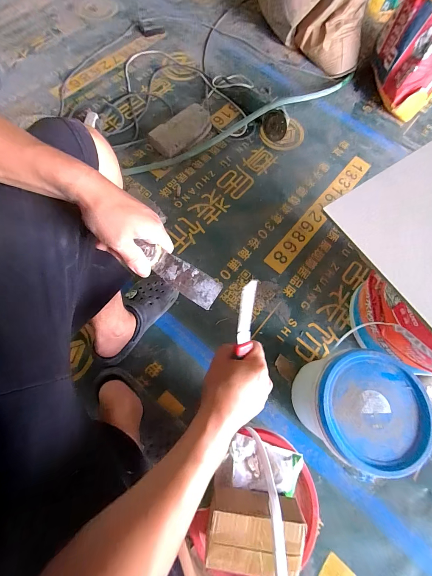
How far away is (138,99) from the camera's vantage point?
922mm

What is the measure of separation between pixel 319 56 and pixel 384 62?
0.238 meters

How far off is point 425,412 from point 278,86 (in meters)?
1.134

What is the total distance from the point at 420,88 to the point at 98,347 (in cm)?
130.1

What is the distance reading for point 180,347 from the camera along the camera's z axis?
677 mm

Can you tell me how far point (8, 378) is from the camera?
30.6cm

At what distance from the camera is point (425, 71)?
0.832 metres

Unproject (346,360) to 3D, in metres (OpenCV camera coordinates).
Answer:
(0.253, 0.137, 0.505)

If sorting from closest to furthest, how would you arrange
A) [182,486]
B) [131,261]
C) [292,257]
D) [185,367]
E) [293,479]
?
[182,486], [131,261], [293,479], [185,367], [292,257]

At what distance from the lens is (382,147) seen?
90.9 centimetres

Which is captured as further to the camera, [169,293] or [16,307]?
[169,293]

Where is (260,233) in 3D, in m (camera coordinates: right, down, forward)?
(0.137, -0.174, 0.791)

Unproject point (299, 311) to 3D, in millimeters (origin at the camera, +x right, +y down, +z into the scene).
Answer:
(234, 63, 725)

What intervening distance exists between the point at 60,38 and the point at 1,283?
4.181ft

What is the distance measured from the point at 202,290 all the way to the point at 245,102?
2.984ft

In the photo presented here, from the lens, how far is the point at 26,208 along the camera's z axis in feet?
1.012

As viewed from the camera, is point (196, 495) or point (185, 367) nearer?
point (196, 495)

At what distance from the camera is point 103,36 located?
100.9 centimetres

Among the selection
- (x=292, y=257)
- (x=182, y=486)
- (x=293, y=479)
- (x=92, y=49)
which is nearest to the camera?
(x=182, y=486)

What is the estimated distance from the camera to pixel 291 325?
715mm

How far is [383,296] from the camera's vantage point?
0.587 meters

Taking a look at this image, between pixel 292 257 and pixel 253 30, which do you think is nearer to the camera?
pixel 292 257

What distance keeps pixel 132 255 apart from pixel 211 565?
1.428 ft
